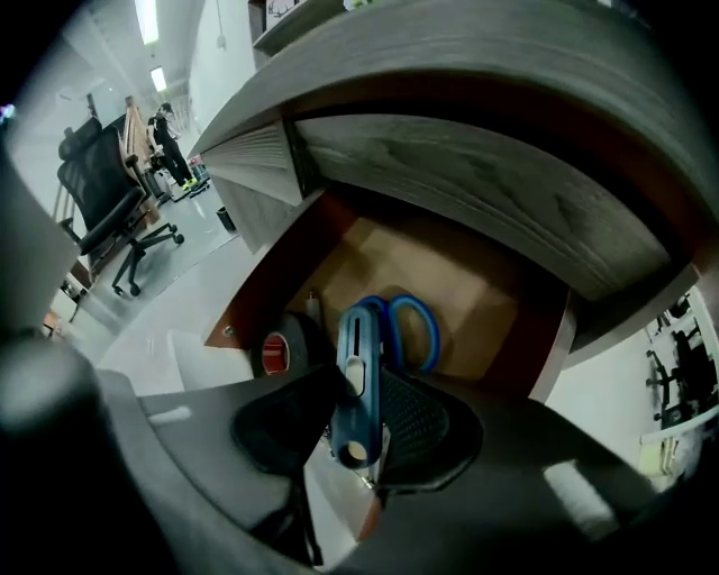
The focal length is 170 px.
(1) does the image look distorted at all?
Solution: yes, it has a strong fisheye look with curved lines and dark corners.
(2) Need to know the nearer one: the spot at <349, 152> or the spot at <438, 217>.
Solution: spot at <349, 152>
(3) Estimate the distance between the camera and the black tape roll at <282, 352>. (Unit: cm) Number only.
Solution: 15.0
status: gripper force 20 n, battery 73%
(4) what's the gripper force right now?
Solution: the gripper force is 20 n.
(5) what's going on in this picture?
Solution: a gripper is holding a blue utility knife over an open wooden drawer with scissors and a roll of tape in it, in an office-like room.
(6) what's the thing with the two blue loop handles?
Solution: it's a pair of scissors.
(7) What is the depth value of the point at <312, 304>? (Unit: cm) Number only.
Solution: 14.8
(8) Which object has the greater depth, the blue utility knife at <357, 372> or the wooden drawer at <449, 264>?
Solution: wooden drawer
